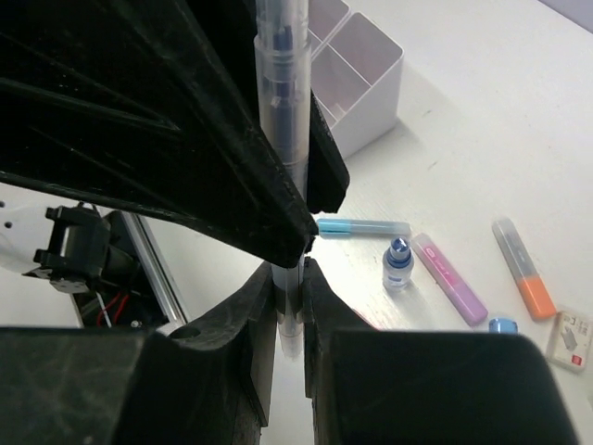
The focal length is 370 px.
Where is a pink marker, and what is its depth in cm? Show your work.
Position in the image: (474, 312)
Edges: (417, 236), (481, 322)
Apparent span = √((481 - 417)² + (322 - 236)²) = 107 px
True span ≈ 11.8 cm
Depth = focal length · true span / apparent span = 370 · 11.8 / 107 = 40.8 cm
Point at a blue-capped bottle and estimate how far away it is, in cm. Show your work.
Position in the image: (398, 260)
Edges: (383, 264), (413, 264)
Apparent span = 413 - 383 = 30 px
True span ≈ 3.0 cm
Depth = focal length · true span / apparent span = 370 · 3.0 / 30 = 37.0 cm
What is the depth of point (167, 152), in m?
0.071
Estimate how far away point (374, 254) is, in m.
0.458
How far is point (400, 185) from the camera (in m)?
0.487
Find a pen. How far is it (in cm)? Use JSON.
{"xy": [330, 227], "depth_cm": 46.6}
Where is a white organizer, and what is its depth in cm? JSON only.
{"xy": [357, 60], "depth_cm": 47.2}
